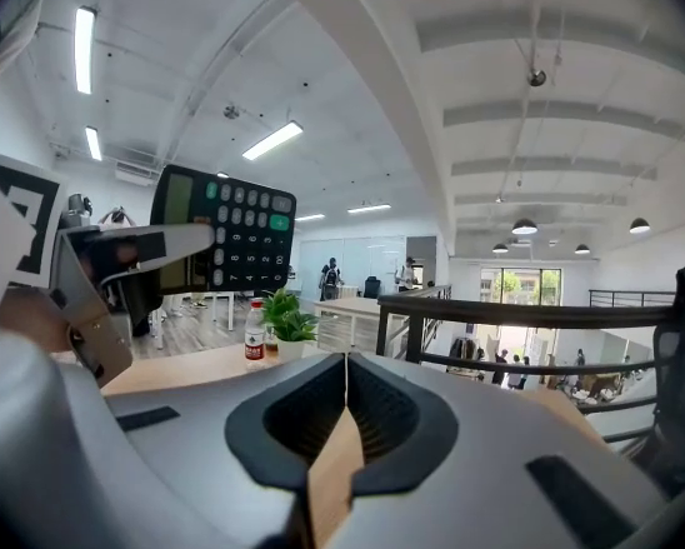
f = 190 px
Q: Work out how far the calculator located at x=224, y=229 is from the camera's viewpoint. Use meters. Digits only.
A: 0.16
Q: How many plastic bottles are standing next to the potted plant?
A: There is one plastic bottle next to the plant.
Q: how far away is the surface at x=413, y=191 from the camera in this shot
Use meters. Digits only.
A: 5.55
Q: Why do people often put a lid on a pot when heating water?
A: A lid traps heat and steam, so the water boils faster.
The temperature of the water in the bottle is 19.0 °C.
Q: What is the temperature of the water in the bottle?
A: The water in the bottle is at 19.0 °C.
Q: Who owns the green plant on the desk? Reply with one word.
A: Unknown
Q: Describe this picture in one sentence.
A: A gripper's view of a bright, white-ceilinged office shows another gripper holding up a calculator, with a desk, a bottle, a potted plant and a dark railing beyond.
